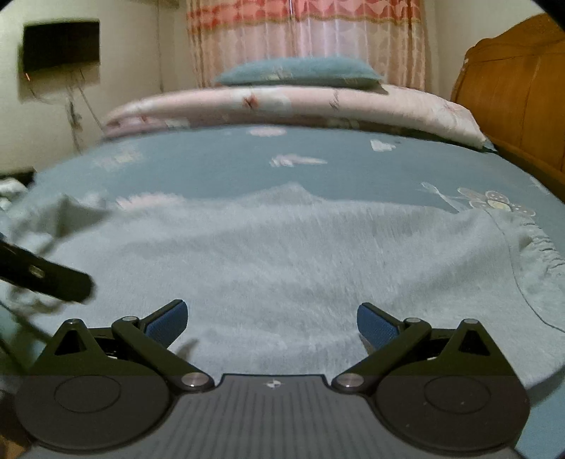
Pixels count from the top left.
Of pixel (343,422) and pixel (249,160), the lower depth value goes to pixel (343,422).
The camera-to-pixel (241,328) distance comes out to 16.3cm.
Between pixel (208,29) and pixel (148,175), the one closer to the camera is pixel (148,175).
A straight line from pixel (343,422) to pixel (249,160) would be 54.0cm long.
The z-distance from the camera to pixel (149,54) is 190.8cm.
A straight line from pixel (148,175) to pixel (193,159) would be 12.2cm long.
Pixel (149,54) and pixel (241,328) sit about 288.9cm from each other.
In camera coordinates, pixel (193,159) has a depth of 57.9cm.
